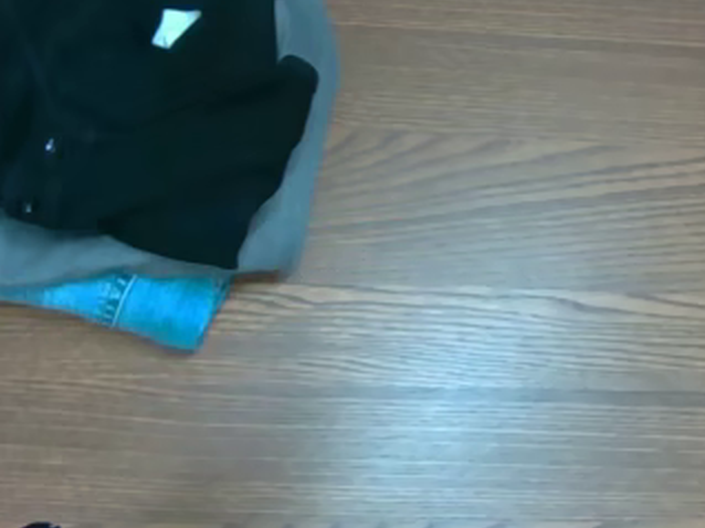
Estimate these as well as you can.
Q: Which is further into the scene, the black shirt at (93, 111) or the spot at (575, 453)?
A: The spot at (575, 453).
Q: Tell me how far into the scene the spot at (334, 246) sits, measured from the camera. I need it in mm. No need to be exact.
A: 521 mm.
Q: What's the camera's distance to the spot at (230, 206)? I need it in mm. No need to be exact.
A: 416 mm.
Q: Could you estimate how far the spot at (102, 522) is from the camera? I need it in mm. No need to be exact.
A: 463 mm.
